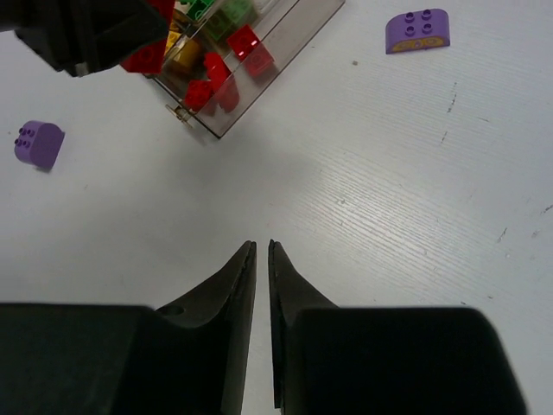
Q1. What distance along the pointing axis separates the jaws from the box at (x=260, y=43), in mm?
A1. about 270 millimetres

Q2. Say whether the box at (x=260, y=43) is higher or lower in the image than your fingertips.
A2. higher

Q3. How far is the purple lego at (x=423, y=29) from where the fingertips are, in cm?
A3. about 31.0 centimetres

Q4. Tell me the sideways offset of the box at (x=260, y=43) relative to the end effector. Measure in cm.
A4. 1.2 centimetres left

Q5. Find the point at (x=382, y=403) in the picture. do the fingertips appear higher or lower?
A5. higher

